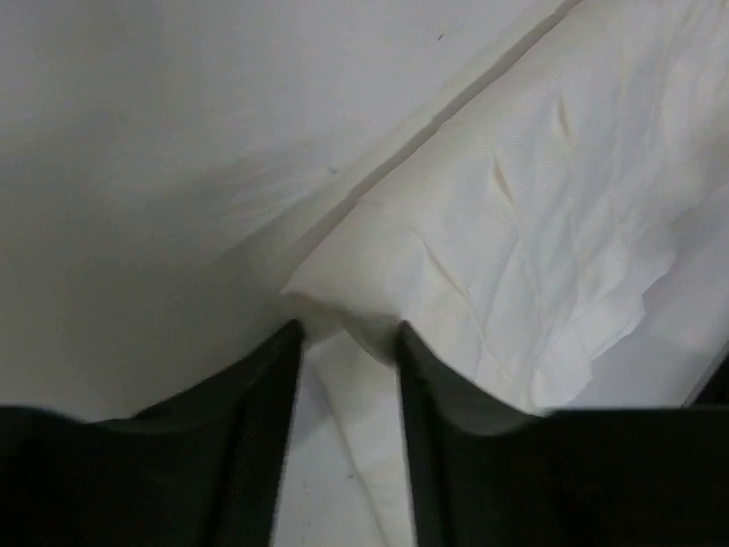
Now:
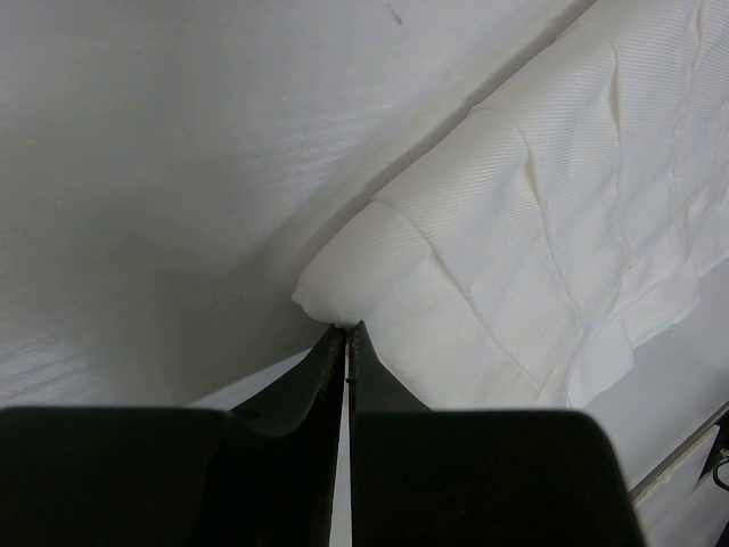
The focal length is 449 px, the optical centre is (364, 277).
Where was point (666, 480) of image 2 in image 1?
hidden
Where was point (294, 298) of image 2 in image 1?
moved
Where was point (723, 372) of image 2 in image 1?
[685, 359]
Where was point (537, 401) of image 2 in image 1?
hidden
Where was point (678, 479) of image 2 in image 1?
hidden
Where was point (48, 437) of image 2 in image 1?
on the gripper
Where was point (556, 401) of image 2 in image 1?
hidden
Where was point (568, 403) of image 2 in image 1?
hidden
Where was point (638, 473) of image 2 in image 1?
hidden
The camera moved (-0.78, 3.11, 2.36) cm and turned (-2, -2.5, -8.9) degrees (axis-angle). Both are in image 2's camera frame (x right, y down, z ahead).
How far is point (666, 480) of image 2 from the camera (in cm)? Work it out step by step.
In image 1: hidden, so can't triangulate
Depth ≈ 44.3 cm
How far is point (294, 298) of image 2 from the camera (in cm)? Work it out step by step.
In image 1: it moved, so can't triangulate
Depth ≈ 13.5 cm
